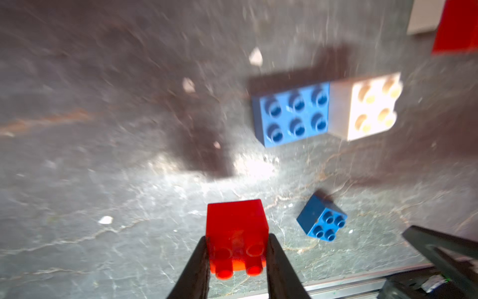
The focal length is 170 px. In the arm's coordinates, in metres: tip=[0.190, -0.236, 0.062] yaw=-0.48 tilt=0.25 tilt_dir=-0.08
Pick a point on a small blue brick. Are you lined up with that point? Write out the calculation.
Small blue brick: at (291, 114)
Going straight down, the gripper lands at: (237, 244)
Error right in the image ≈ 0.044 m
Error up in the image ≈ 0.061 m
Image right, in the arm's axes = (cos(yaw), sin(yaw)) = (cos(-0.48), sin(-0.48)) = (0.887, -0.462)
Image up, in the arm's axes = (-sin(yaw), cos(yaw)) = (0.462, 0.887)
Move = error right * image right + error up * image up = 0.044 * (0.887, -0.462) + 0.061 * (0.462, 0.887) = (0.067, 0.034) m
Target = tip + move = (0.190, -0.236) + (0.067, 0.034) = (0.257, -0.202) m
Distance to move = sqrt(0.067^2 + 0.034^2) = 0.075 m
Lined up (within 0.02 m)? 0.075 >= 0.02, so no
